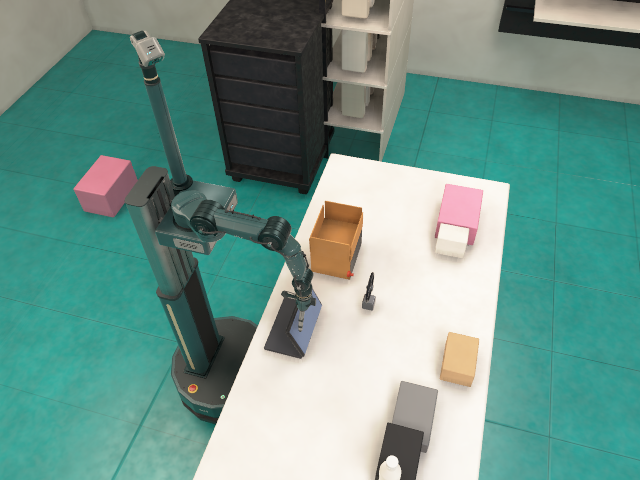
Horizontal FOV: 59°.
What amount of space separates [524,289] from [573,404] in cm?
73.5

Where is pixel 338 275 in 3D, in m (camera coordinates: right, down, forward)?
(0.082, 0.157, 2.508)

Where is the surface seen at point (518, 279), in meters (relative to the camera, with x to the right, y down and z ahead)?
(1.209, 0.241, 3.452)

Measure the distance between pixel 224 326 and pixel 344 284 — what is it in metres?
0.837

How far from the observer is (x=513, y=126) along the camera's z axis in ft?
14.503

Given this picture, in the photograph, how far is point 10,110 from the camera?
473.0 centimetres

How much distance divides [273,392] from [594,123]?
355.8cm

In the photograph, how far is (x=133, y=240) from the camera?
3742 millimetres

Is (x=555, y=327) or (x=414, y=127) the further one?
(x=414, y=127)

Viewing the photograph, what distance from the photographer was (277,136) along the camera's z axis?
365.3 centimetres

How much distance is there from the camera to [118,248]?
12.138 feet

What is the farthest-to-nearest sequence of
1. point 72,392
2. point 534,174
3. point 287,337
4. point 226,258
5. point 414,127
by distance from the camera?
point 414,127, point 534,174, point 226,258, point 72,392, point 287,337

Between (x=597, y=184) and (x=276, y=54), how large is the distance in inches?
94.73

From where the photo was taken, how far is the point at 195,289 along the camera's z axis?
248.2 centimetres

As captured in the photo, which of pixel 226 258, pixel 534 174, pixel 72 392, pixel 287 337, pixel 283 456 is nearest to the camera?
pixel 283 456

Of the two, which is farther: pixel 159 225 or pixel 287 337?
pixel 287 337

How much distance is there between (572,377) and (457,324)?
1097mm

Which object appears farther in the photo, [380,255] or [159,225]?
[380,255]

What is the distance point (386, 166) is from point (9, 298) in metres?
2.410

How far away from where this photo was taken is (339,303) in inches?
95.65

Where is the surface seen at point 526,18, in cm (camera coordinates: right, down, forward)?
(151.8, -162.8, 416.7)

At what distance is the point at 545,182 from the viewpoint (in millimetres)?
4001

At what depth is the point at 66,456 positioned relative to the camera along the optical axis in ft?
9.227
